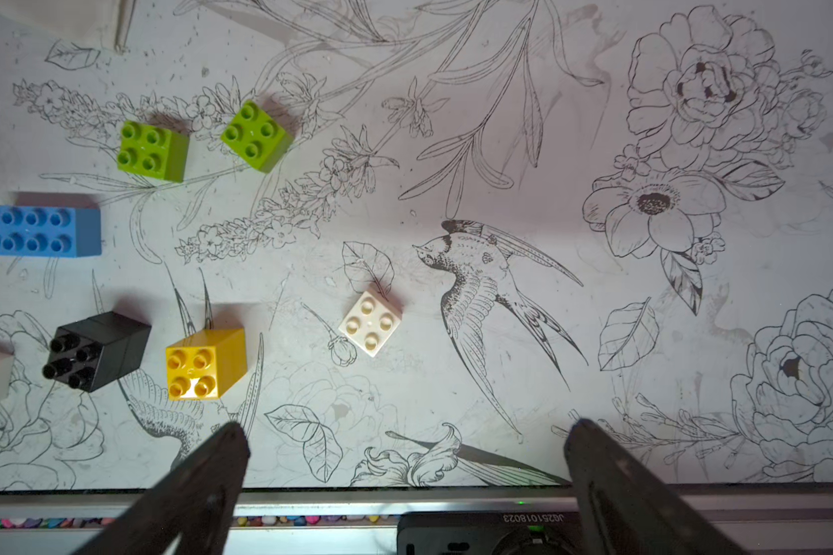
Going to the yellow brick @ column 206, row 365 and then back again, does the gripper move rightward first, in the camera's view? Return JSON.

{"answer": "no"}

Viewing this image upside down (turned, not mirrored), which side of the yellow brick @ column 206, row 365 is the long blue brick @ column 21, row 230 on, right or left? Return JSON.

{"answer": "right"}

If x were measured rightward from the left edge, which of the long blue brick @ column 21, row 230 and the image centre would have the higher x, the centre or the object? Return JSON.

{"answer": "the centre"}

